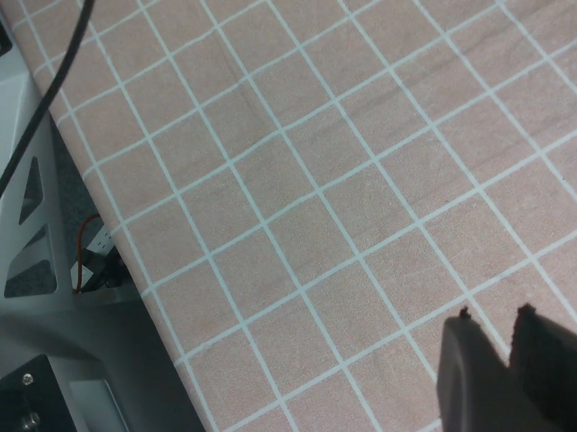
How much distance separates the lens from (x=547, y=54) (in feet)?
1.106

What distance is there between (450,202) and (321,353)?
4.56 inches

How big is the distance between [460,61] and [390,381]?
201 mm

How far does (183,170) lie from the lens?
1.188ft

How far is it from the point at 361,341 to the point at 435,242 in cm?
7.1

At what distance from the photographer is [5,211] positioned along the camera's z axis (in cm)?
45.5

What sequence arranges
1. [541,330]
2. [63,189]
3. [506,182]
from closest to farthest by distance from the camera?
[541,330], [506,182], [63,189]

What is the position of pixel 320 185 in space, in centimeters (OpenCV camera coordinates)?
(2.0, -1.9, 34.1)

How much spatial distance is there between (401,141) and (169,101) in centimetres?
16.2

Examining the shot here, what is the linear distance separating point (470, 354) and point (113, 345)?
1.608ft

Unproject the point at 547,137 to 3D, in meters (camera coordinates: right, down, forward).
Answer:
(0.150, -0.045, 0.322)

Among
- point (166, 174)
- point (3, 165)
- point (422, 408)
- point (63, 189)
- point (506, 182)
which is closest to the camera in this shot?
point (422, 408)

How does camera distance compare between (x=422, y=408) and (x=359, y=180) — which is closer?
(x=422, y=408)

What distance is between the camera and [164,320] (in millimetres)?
333

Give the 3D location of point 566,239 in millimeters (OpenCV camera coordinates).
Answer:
(152, 13, 303)

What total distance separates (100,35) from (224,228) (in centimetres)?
18.8

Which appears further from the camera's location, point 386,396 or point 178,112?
point 178,112

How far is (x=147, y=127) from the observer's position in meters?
0.378

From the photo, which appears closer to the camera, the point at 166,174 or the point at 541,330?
the point at 541,330

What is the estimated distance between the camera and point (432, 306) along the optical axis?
1.004 ft

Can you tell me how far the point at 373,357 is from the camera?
0.303 metres

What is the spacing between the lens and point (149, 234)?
0.352 m

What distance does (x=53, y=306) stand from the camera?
0.537 m
